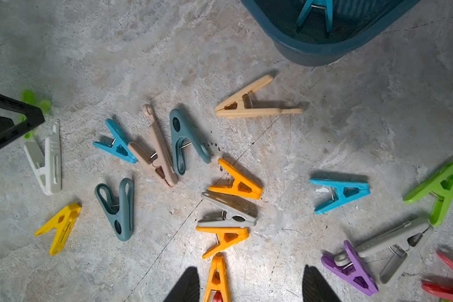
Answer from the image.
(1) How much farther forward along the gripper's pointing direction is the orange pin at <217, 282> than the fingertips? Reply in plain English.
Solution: Around 7.8 cm forward.
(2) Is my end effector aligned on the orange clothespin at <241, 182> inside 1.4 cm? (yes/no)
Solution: no
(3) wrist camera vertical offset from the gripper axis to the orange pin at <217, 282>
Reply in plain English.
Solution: Nudge it 11.2 cm down.
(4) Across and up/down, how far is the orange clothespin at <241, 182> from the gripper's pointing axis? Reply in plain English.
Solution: To center the orange clothespin at <241, 182> on the tool axis, the gripper moves 0.3 cm to the left and 2.8 cm down.
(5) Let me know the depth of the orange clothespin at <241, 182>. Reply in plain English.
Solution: The camera is 20.6 cm from the orange clothespin at <241, 182>.
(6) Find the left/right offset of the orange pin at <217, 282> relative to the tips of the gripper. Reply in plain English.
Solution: 2.6 cm to the left or so.
